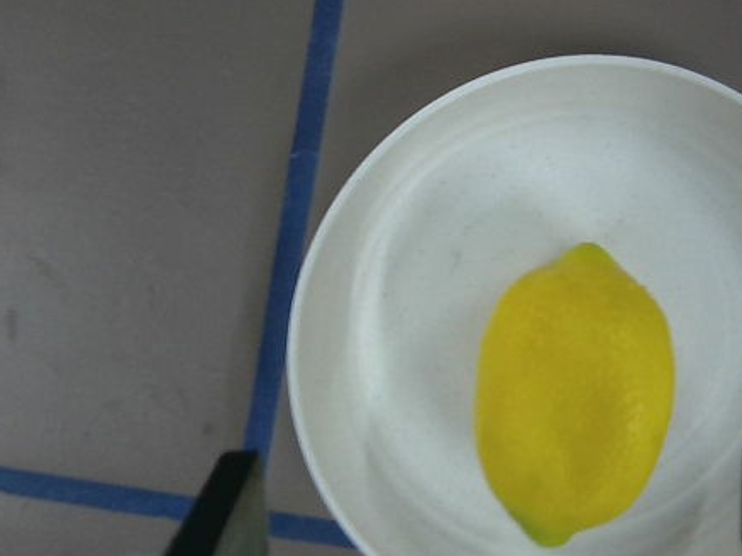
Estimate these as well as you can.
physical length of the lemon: 3.3 inches.
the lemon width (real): 2.3 inches.
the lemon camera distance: 8.9 inches.
